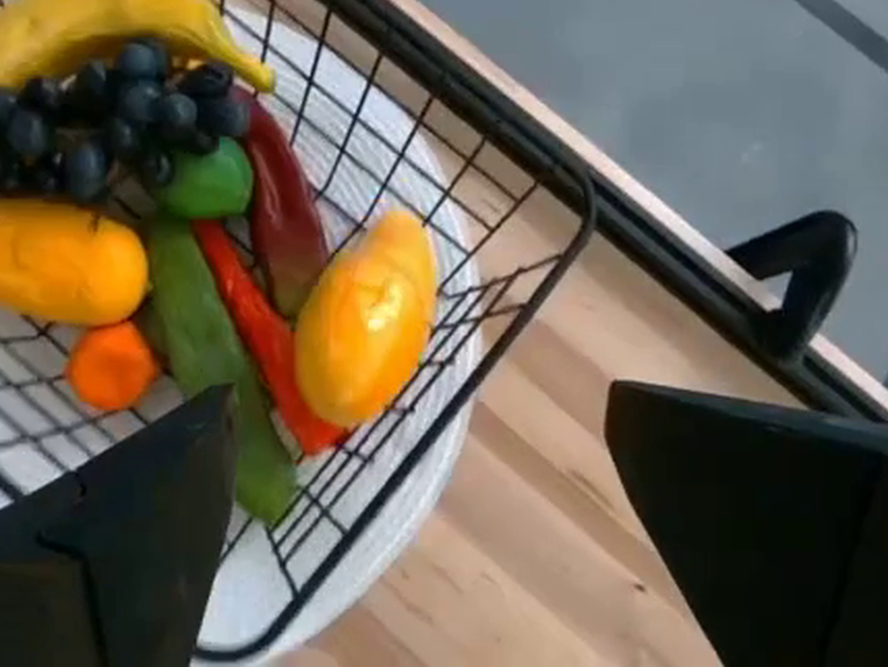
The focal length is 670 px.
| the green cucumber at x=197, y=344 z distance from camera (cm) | 31.5 |
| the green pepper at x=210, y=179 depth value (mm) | 316 |
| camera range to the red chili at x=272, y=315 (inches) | 13.1 |
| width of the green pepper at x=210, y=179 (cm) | 3.2 |
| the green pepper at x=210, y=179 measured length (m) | 0.046 |
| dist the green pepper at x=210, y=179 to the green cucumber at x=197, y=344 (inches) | 3.1 |
